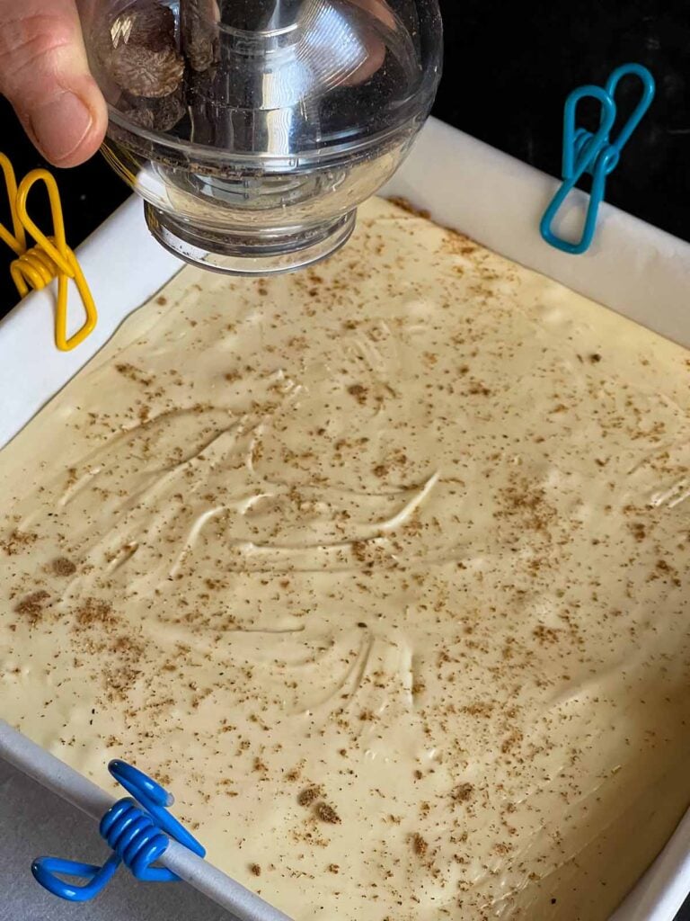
I'm trying to figure out if pixel (458,184) or pixel (310,630) is closer to the camera. Which?
Pixel (310,630)

Depth reading at the teal binder clip located at (595,152)? Measure in centimeters.
46 cm

Can you tell how far pixel (247,111) is from the camera? Measure in centimeters.
33 cm

Pixel (322,738) — depth? Measure in centimeters.
39 cm

Length of the straight line joining pixel (247,111) and the teal binder clip located at (595,152)? Measure in centimeters.
16 cm

So how far is pixel (322,738) from pixel (310,630)? Measure in centimeters.
3 cm

